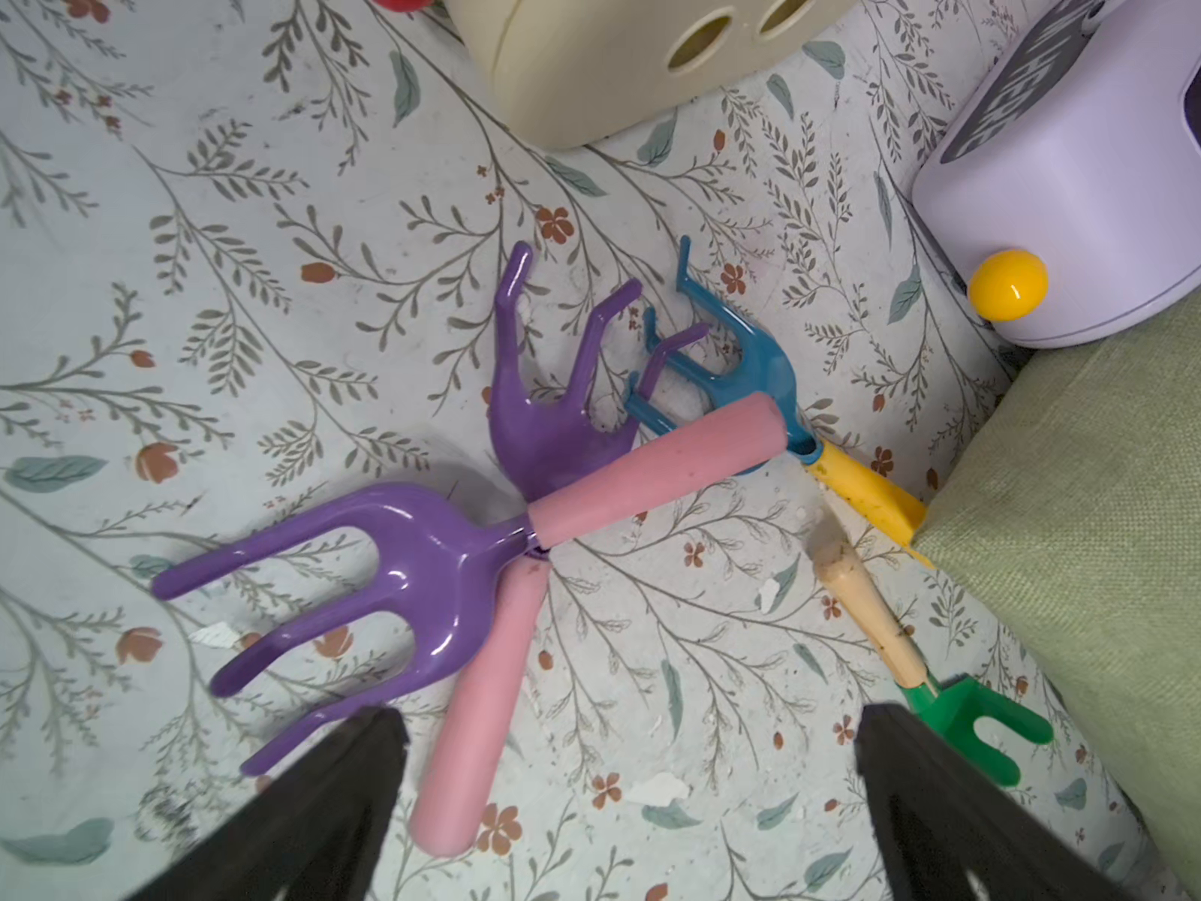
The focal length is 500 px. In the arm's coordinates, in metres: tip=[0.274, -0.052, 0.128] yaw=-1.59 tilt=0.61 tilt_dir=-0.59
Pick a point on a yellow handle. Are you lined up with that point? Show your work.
Yellow handle: at (886, 504)
Going straight down, the gripper lands at: (547, 599)
Offset right in the picture ≈ 0.167 m
Offset up in the picture ≈ 0.029 m
Picture right, in the arm's axes = (cos(yaw), sin(yaw)) = (cos(-1.59), sin(-1.59)) = (-0.019, -1.000)
Picture up, in the arm's axes = (-sin(yaw), cos(yaw)) = (1.000, -0.019)
Move = offset right × picture right + offset up × picture up = 0.167 × (-0.019, -1.000) + 0.029 × (1.000, -0.019) = (0.026, -0.168) m
New position = tip + move = (0.274, -0.052) + (0.026, -0.168) = (0.300, -0.220) m
Length of the move = √(0.026² + (-0.168)²) = 0.170 m
Lined up (within 0.02 m)? 0.170 ≥ 0.02, so no
